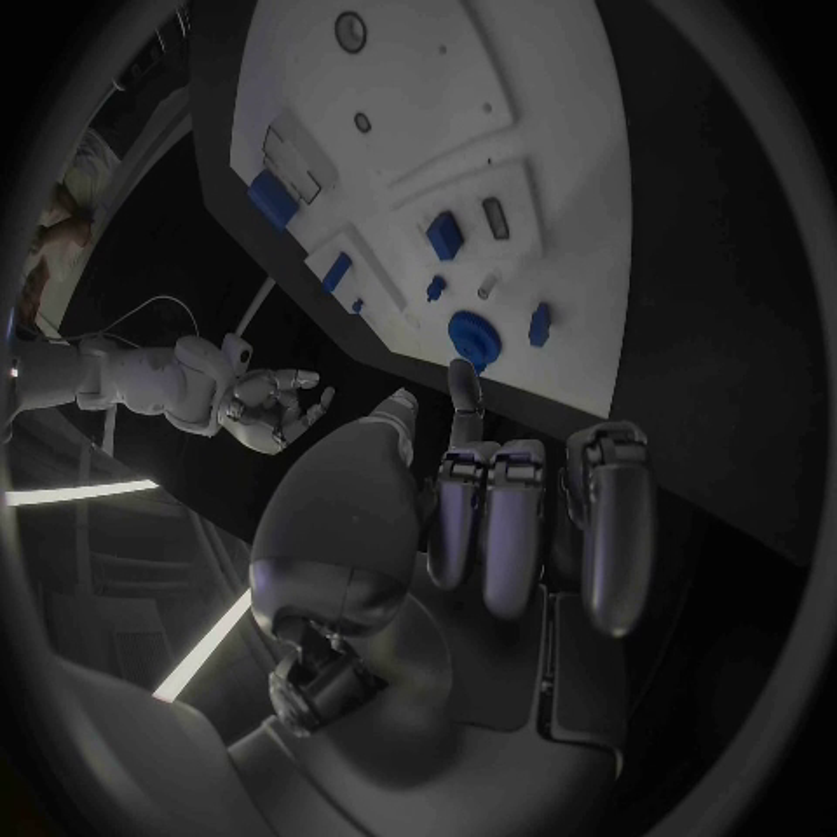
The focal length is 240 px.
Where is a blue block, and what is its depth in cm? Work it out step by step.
Pixel: (445, 236)
Edge pixels: (436, 218), (454, 255)
Span in pixels = sqrt((454 - 436)^2 + (255 - 218)^2) = 41 px
True span: about 2.4 cm
Depth = focal length * true span / span in pixels = 240 * 2.4 / 41 = 14.0 cm
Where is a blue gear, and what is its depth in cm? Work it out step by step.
Pixel: (475, 339)
Edge pixels: (453, 315), (494, 360)
Span in pixels = sqrt((494 - 453)^2 + (360 - 315)^2) = 61 px
True span: about 6.0 cm
Depth = focal length * true span / span in pixels = 240 * 6.0 / 61 = 23.6 cm
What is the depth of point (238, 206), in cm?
30.8
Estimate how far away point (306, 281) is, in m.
0.450
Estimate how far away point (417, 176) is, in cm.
13.3
